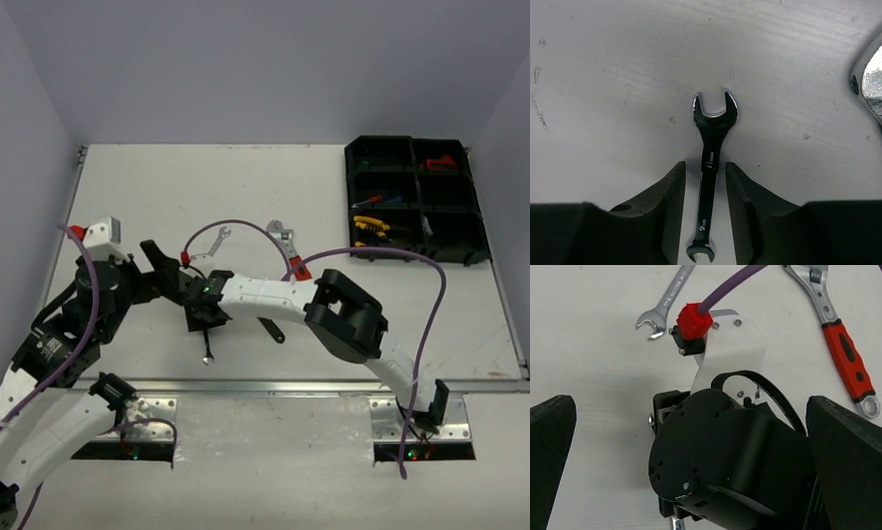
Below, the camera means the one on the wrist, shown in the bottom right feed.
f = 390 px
From fingertips to the red plug @ [691, 321], what's the distance? Use a full sentence.
Answer: Measured at the fingertips, my distance to the red plug @ [691, 321] is 12.6cm.
